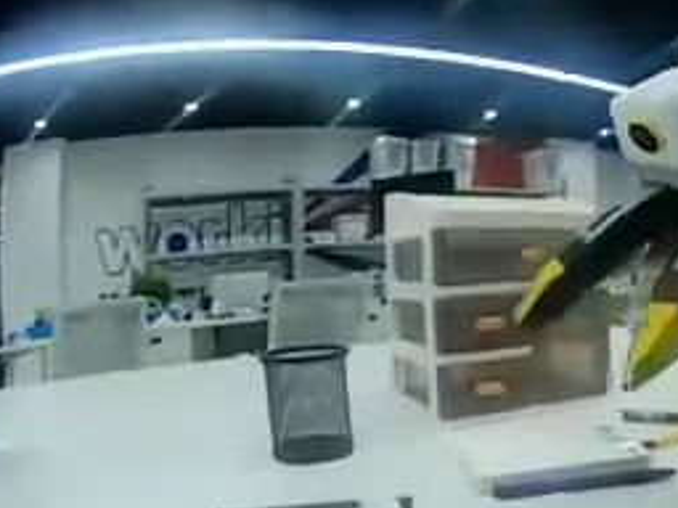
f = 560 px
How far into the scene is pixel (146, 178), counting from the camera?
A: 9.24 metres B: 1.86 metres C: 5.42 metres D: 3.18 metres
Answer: C: 5.42 metres
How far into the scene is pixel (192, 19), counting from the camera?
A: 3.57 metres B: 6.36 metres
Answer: A: 3.57 metres
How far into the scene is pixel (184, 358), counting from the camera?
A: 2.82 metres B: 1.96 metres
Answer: A: 2.82 metres
